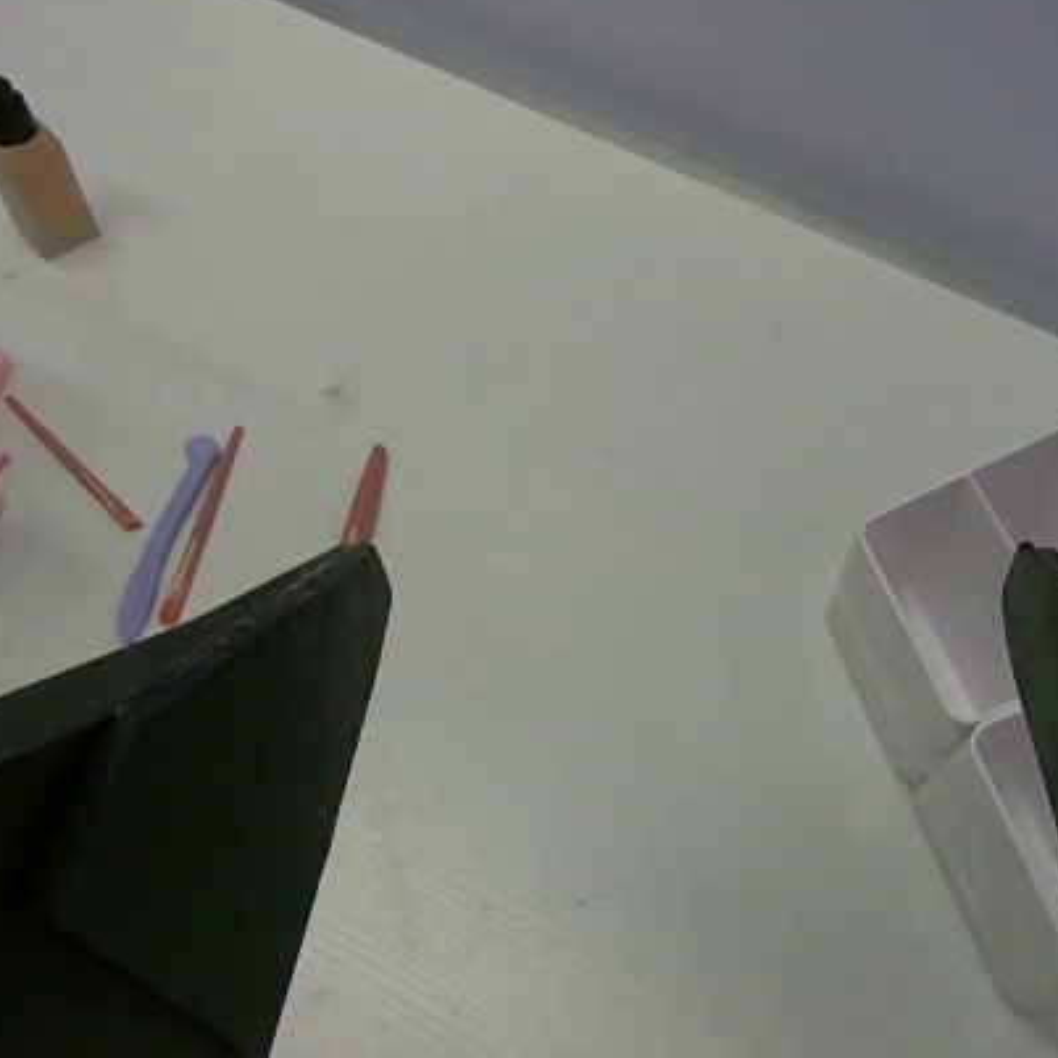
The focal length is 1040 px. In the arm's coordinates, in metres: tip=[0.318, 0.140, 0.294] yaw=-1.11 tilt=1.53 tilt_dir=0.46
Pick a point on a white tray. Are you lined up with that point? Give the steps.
White tray: pixel (901, 643)
Where the gripper would land if lowered vertically: (586, 975)
Gap right in the picture ≈ 0.113 m
Gap up in the picture ≈ 0.111 m
Picture right, in the arm's axes = (cos(yaw), sin(yaw)) = (cos(-1.11), sin(-1.11)) = (0.445, -0.896)
Picture up, in the arm's axes = (-sin(yaw), cos(yaw)) = (0.896, 0.445)
Move = gap right × picture right + gap up × picture up = 0.113 × (0.445, -0.896) + 0.111 × (0.896, 0.445) = (0.150, -0.052) m
Target = tip + move = (0.318, 0.140) + (0.150, -0.052) = (0.468, 0.088) m
Length of the move = √(0.150² + (-0.052)²) = 0.159 m
Lined up (within 0.02 m)? 0.159 ≥ 0.02, so no
